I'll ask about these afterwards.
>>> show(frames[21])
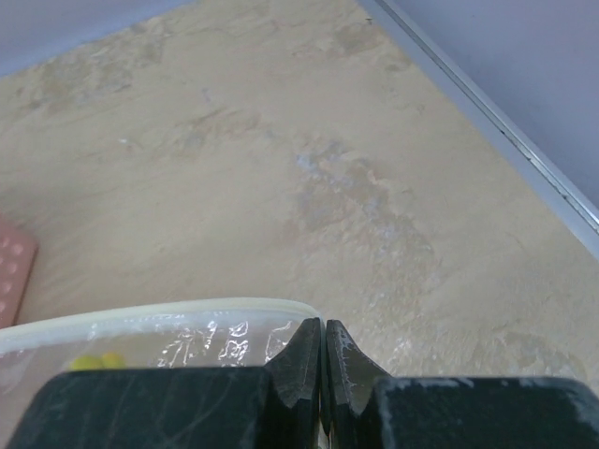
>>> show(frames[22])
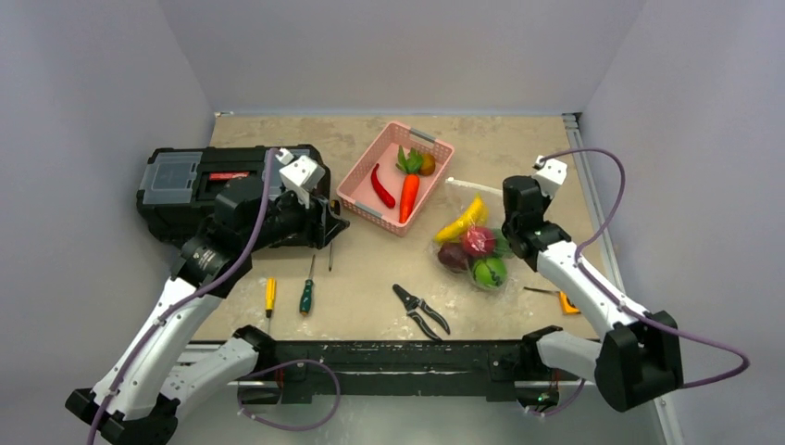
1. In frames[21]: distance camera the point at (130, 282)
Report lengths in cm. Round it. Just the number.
33
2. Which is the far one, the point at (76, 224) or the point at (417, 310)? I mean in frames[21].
point at (76, 224)
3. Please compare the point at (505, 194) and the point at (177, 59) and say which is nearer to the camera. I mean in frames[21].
point at (505, 194)
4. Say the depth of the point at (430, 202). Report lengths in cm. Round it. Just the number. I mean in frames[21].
34
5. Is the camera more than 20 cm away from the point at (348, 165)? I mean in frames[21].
yes
